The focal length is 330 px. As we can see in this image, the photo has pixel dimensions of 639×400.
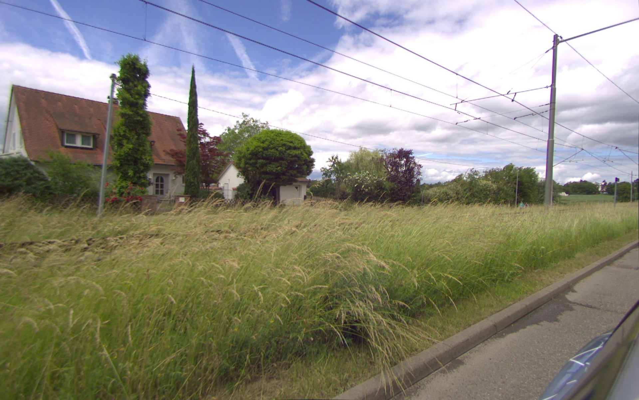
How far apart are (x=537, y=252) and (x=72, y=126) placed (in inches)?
1151

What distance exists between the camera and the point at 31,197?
1586cm

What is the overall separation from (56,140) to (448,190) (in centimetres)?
3799

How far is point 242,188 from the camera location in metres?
26.4

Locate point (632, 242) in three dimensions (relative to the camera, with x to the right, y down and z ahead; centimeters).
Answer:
(1027, 142, 1068)

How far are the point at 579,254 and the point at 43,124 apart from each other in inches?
1229

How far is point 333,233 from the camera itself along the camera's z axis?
5267 mm

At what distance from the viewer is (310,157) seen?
25.4 meters

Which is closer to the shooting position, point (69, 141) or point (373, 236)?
point (373, 236)

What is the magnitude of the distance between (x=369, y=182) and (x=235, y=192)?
12.2 m

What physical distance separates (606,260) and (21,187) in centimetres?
2192

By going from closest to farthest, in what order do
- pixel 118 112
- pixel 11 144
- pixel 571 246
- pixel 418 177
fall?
1. pixel 571 246
2. pixel 118 112
3. pixel 11 144
4. pixel 418 177

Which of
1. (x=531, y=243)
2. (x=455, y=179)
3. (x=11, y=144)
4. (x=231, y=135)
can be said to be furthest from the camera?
(x=455, y=179)

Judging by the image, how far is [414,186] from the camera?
1384 inches

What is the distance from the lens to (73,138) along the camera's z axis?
24247 mm

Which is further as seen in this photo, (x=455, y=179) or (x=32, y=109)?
(x=455, y=179)

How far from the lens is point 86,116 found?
1060 inches

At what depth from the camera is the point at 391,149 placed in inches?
1338

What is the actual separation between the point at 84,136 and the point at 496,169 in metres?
52.2

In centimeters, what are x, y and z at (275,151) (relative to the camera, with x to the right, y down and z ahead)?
(-276, -304, 2314)

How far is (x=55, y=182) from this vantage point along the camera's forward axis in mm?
16471

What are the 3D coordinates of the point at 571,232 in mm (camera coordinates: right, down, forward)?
(6381, 860, 8239)
